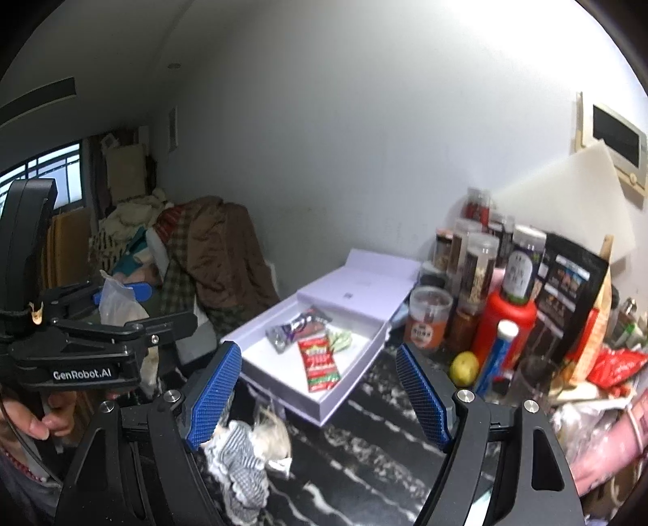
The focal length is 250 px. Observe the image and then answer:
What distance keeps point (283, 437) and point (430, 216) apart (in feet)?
1.901

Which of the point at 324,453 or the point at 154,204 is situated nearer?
the point at 324,453

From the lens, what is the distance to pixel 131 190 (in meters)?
2.212

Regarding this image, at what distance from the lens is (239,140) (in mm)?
1006

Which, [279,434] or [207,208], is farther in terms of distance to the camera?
[207,208]

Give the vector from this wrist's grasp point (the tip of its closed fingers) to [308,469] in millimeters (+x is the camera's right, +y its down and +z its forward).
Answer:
(-16, 214, 123)

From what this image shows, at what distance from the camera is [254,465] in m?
0.213

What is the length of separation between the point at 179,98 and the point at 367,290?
2038 millimetres

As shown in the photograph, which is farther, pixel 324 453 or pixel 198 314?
pixel 198 314

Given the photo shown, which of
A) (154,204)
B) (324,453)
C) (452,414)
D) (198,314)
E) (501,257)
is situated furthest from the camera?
(154,204)

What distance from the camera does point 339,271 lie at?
2.263 feet

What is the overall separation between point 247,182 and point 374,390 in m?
1.020

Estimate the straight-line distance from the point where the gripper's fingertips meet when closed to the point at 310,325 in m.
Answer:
0.371

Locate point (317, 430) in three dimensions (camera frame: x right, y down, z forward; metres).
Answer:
(-0.004, 0.223, 0.311)

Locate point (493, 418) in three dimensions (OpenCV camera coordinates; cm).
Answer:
(6.2, 5.1, 6.2)

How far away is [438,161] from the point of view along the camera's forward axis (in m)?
0.513

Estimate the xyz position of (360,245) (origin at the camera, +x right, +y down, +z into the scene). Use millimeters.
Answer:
(125, -96, 764)

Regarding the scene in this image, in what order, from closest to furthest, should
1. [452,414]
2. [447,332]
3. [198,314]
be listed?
[452,414]
[447,332]
[198,314]

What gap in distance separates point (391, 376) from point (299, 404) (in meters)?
0.173

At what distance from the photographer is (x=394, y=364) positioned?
43.0 cm

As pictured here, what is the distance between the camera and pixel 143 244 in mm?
1458

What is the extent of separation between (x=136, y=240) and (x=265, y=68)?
4.847 feet

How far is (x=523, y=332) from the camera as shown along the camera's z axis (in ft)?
0.965

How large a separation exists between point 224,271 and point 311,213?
15.84 inches

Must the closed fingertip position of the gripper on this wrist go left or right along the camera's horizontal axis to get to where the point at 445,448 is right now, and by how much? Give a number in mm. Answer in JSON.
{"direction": "right", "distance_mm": 41}

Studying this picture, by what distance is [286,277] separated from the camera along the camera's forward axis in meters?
1.081

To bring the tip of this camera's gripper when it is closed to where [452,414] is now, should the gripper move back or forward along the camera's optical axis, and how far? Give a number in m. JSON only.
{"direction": "back", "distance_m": 0.062}
